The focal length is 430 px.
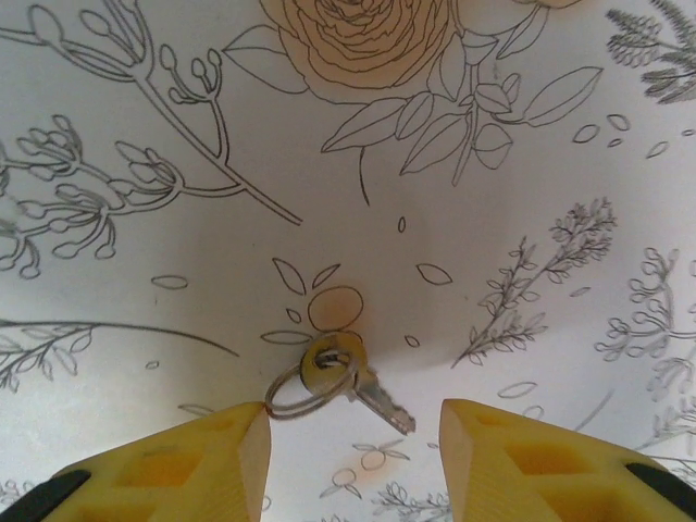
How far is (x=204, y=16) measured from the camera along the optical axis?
0.240 ft

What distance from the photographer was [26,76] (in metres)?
0.070

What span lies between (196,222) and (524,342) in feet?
0.283

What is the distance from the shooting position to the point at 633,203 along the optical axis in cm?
10.5

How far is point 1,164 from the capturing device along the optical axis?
7.4cm

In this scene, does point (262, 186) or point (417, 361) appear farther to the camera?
point (417, 361)

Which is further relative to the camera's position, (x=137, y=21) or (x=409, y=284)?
(x=409, y=284)

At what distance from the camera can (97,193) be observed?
0.078 metres

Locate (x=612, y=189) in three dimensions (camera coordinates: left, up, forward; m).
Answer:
(-0.064, 0.017, 0.103)

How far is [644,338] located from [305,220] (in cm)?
10.4

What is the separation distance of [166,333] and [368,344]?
4.5cm

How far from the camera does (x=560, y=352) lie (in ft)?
0.378

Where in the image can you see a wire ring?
[296, 394]

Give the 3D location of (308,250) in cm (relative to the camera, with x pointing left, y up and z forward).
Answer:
(0.9, 0.2, 9.1)

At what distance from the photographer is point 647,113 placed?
0.098 metres

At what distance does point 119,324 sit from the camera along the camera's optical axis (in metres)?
0.087

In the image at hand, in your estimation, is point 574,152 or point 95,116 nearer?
point 95,116

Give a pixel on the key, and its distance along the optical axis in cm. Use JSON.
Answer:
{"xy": [364, 383], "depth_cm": 10.4}

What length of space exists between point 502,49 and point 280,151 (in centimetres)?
5.0
